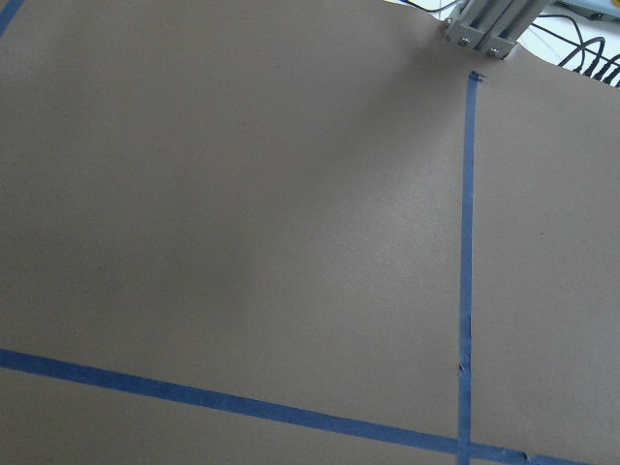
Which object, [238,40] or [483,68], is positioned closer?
[238,40]

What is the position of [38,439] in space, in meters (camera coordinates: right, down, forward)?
(-0.154, 0.115, 0.253)

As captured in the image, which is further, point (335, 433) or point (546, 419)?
point (546, 419)

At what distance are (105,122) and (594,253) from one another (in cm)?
42.4

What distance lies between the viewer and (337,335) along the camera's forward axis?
1.035 ft

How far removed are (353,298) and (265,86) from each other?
19.4 centimetres

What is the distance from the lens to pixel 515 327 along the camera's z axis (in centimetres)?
35.2

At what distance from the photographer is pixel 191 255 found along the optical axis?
0.313m

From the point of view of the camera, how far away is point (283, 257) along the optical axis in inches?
12.95

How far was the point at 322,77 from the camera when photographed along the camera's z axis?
402 millimetres

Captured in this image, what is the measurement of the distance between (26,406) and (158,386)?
0.072 metres

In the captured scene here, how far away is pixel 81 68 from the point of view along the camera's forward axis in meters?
0.347

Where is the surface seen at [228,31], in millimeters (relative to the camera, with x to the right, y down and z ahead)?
(-72, -179, 396)

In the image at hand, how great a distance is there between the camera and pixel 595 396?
1.136 ft

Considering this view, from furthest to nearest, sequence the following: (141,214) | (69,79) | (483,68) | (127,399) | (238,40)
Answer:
1. (483,68)
2. (238,40)
3. (69,79)
4. (141,214)
5. (127,399)

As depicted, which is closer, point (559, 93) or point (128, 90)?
point (128, 90)

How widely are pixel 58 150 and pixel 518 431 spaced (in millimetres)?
383

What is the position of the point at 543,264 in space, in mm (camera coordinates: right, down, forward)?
(199, 25, 384)

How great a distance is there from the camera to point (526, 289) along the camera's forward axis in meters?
0.369

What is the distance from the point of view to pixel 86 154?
0.322 meters

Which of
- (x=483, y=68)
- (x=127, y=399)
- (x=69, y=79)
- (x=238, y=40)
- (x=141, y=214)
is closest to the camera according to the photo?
(x=127, y=399)

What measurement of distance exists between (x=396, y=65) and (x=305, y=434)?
13.14 inches

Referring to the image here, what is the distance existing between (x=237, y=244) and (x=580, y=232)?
0.309 metres
